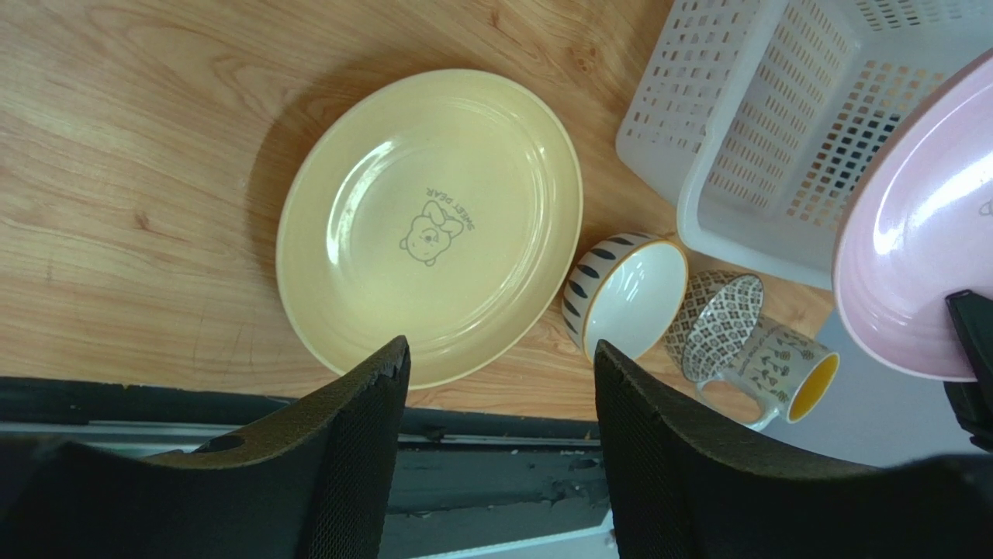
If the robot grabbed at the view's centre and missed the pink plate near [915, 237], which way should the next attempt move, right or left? right
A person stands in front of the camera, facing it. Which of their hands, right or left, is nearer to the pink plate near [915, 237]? left
